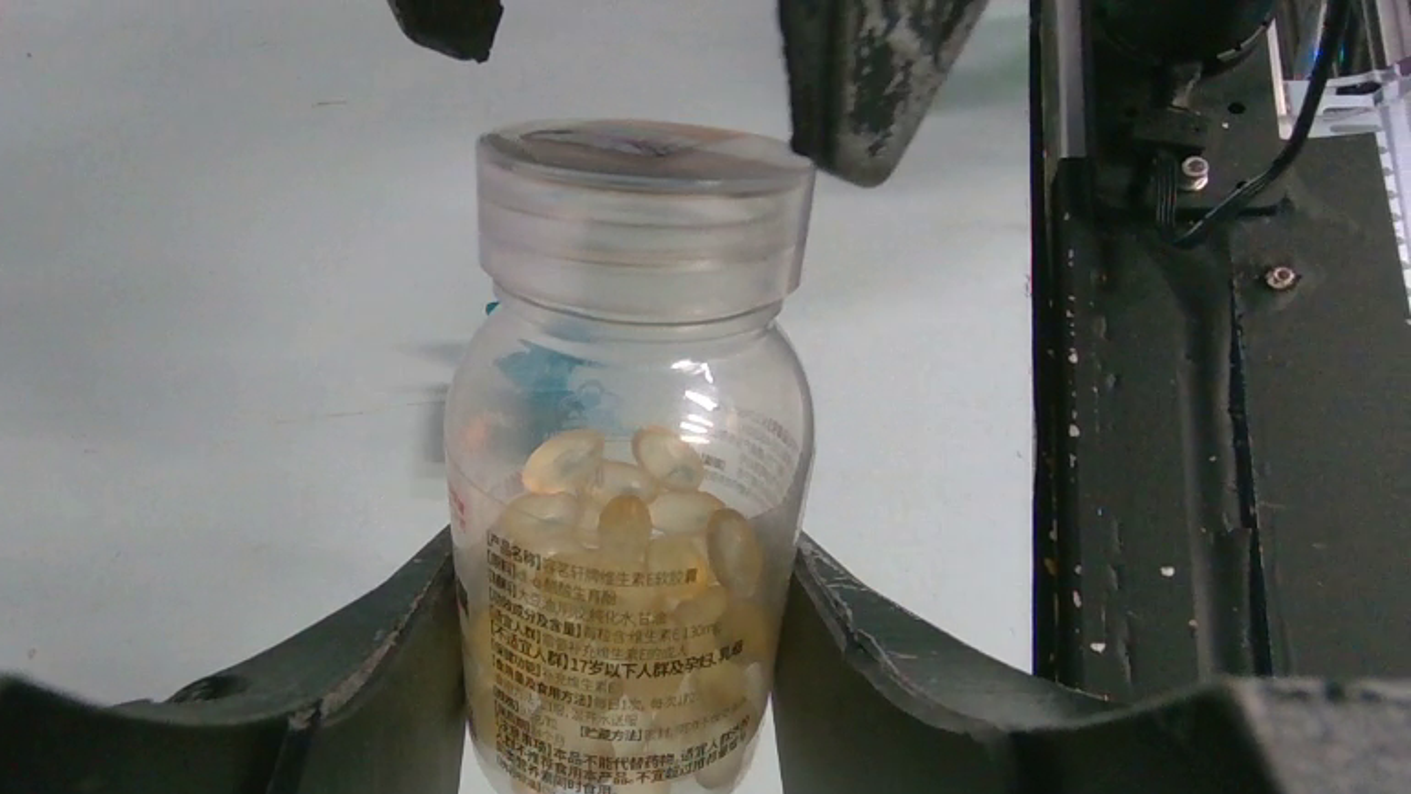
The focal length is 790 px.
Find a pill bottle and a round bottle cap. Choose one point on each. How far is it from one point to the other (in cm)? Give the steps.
Pill bottle: pixel (631, 402), depth ≈ 9.3 cm
Round bottle cap: pixel (642, 215), depth ≈ 7.8 cm
Difference across the image ≈ 1.8 cm
Depth difference = 9.3 - 7.8 = 1.5 cm
Distance = sqrt(difference across the image^2 + depth difference^2) = sqrt(1.8^2 + 1.5^2) = 2.3 cm
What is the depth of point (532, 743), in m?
0.111
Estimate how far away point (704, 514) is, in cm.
9.6
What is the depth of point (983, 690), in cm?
7.1
